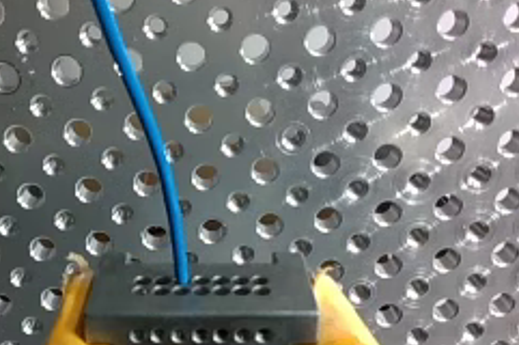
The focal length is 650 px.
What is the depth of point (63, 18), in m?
0.200
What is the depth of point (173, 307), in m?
0.115
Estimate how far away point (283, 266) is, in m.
0.125
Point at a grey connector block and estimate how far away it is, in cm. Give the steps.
Position in the image: (233, 320)
Edge pixels: (87, 310), (317, 310)
Span in the image = 317 − 87 = 230 px
True span ≈ 4.1 cm
Distance = focal length × true span / span in the image = 650 × 4.1 / 230 = 11.6 cm
